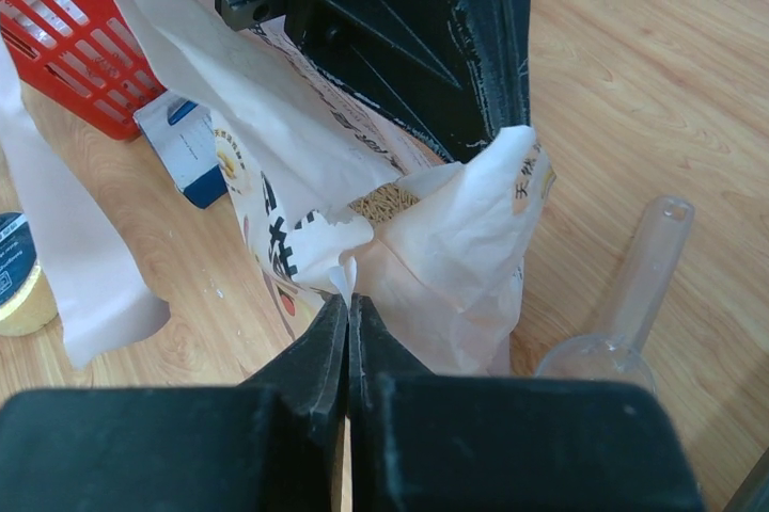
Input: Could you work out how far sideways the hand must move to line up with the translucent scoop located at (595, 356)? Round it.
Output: Right by 14 centimetres
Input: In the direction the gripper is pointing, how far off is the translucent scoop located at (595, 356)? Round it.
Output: Approx. 4 centimetres
